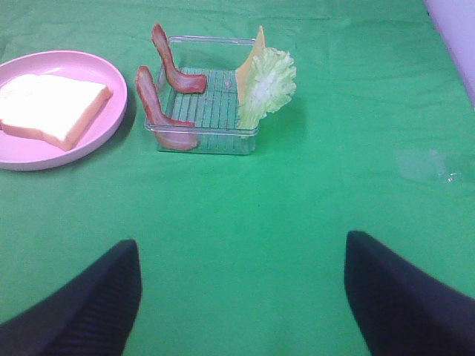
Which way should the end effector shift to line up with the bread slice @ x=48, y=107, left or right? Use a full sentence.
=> To grasp the bread slice @ x=48, y=107, the jaws have to slide left.
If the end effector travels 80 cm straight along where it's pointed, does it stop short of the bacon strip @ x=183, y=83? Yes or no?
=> No.
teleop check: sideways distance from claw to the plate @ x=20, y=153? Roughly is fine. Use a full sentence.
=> To line the gripper up with the plate @ x=20, y=153, it needs to move 25 cm to the left.
